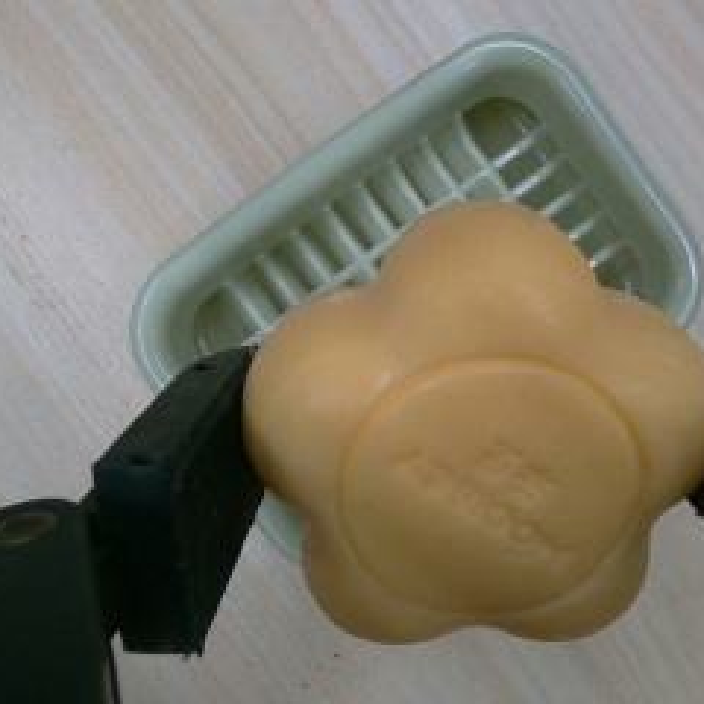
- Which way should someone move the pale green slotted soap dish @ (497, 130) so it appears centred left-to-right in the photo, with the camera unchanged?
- Left
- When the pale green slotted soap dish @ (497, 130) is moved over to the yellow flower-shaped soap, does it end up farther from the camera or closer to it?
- Closer
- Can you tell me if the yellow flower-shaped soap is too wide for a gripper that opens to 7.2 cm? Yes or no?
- No
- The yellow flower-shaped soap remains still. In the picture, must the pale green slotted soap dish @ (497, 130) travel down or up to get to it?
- Down
